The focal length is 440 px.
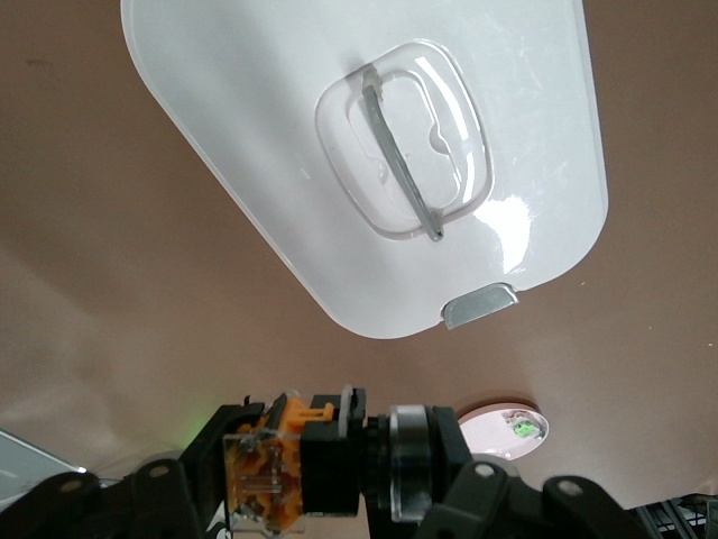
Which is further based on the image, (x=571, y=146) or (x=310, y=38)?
(x=571, y=146)

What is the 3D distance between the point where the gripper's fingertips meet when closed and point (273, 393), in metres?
0.552

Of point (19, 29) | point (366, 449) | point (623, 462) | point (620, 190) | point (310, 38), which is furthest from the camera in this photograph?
point (623, 462)

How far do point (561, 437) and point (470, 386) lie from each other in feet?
0.909

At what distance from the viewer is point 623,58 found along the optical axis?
402 millimetres

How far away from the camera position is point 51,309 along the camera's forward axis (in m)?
0.545

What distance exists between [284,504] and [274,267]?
0.413 meters

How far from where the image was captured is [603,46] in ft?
1.291

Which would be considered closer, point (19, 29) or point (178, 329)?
point (19, 29)

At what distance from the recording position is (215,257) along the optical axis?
1.678 ft

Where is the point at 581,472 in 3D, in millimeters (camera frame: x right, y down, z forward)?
(479, 433, 943)

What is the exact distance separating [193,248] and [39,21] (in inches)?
9.44

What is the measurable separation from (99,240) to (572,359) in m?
0.682

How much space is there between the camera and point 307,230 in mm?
318

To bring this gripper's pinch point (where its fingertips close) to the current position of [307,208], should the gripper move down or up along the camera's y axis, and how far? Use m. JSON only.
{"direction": "up", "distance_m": 0.109}

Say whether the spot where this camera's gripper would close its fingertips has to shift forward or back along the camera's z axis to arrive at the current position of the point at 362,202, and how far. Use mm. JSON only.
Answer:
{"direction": "forward", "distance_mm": 143}

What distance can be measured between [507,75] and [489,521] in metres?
0.245

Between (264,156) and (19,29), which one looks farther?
(19,29)

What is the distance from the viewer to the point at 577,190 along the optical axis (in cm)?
30.8

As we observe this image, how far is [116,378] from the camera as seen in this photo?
638 millimetres

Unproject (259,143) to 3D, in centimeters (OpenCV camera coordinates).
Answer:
(-6.5, -8.3, 27.4)

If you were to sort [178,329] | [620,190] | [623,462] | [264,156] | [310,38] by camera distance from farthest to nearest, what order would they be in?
[623,462] → [178,329] → [620,190] → [264,156] → [310,38]

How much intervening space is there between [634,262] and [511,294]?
305 millimetres

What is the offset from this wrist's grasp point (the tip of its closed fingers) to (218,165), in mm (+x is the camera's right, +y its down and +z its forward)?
(-83, -133, 117)

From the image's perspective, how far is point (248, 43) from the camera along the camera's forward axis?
0.775ft

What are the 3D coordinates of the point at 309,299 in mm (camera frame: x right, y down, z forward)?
(-69, 32, 564)

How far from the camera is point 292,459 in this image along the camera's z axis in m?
0.129
